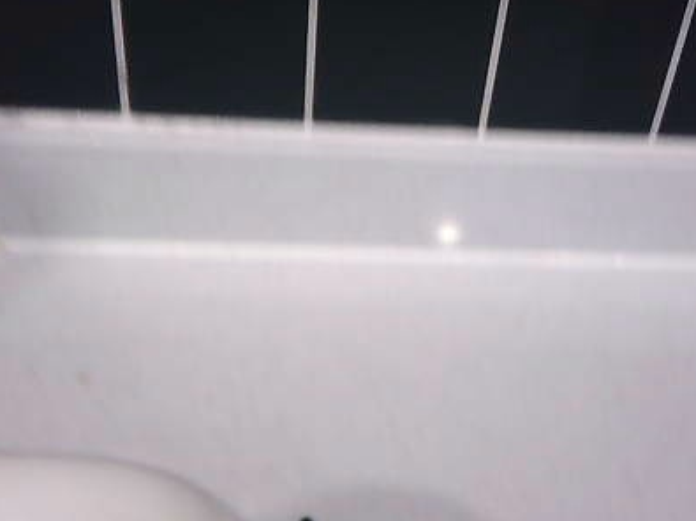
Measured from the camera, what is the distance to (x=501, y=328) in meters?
0.330

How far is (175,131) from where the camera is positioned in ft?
1.110

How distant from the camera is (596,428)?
286mm

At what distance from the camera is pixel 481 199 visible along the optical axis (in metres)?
0.357

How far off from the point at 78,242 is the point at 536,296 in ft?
0.667

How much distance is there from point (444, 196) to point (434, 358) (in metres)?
0.079

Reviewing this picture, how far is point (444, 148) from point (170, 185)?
11.9 cm

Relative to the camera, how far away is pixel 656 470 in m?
0.272

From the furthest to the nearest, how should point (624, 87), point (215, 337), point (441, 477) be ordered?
point (624, 87)
point (215, 337)
point (441, 477)

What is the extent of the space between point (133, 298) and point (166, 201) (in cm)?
4.6

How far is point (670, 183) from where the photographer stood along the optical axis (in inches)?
14.12

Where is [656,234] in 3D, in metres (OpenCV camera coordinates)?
(0.142, -0.012, 0.373)

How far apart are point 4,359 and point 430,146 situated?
7.42 inches

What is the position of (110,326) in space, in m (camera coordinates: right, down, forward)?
(-0.093, 0.026, 0.313)

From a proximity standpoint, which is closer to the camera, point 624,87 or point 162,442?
point 162,442

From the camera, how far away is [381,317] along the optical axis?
0.330 metres

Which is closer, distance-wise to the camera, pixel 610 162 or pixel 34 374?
pixel 34 374

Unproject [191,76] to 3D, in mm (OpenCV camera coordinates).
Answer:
(-66, -77, 334)

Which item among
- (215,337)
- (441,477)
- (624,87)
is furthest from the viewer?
(624,87)

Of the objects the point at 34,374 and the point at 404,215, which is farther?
the point at 404,215

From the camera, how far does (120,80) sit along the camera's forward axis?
0.333 meters

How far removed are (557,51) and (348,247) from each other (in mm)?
124

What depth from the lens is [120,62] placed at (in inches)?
12.97
